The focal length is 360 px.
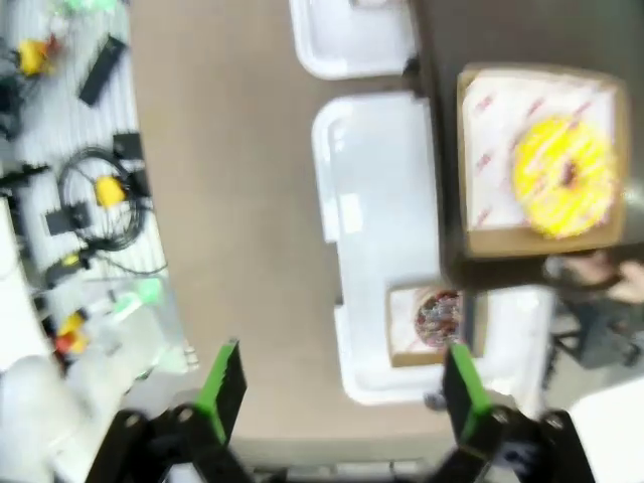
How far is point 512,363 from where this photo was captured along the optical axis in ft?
1.764

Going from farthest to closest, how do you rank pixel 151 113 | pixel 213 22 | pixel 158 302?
pixel 158 302 > pixel 151 113 > pixel 213 22

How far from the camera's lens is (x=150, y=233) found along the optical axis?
2.237 feet

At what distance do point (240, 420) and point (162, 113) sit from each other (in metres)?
0.558

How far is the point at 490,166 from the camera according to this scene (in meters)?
0.286

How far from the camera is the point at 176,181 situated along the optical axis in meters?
0.492

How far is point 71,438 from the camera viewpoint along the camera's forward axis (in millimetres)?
401

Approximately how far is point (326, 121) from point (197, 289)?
0.321m

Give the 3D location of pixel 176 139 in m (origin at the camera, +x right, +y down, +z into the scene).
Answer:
(-0.207, -0.157, 0.472)

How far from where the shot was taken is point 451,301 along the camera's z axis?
0.477 metres

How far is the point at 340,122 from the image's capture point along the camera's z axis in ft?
1.421

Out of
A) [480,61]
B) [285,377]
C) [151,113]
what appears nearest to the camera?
[480,61]

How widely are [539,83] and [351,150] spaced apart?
24.9cm

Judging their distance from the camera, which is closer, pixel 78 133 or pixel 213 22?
pixel 213 22

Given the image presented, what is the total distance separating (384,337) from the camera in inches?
21.19

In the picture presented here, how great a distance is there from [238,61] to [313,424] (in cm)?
61.2

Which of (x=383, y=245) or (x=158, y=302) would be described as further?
(x=158, y=302)

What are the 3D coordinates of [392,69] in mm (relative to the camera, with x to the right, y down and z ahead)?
(84, -217, 397)

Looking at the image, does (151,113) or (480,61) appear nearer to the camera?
(480,61)

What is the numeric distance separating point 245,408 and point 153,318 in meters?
0.274

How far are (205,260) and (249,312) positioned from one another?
0.105 m

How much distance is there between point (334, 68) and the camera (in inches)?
15.90

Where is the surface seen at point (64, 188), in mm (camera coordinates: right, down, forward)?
(-570, -136, 655)
